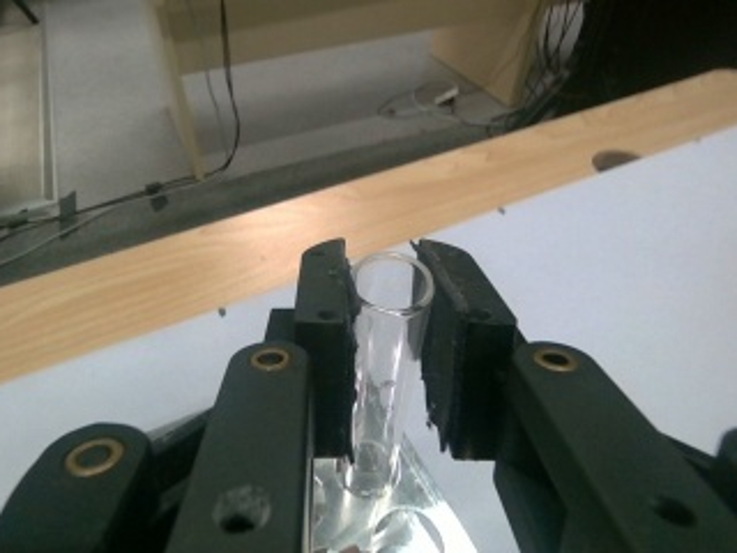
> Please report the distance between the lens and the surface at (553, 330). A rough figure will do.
28 cm
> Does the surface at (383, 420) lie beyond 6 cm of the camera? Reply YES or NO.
YES
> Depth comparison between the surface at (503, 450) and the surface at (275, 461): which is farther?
The surface at (503, 450)
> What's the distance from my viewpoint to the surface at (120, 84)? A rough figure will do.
200 cm
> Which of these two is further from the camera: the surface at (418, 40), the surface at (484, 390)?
The surface at (418, 40)
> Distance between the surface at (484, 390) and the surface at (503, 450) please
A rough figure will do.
1 cm
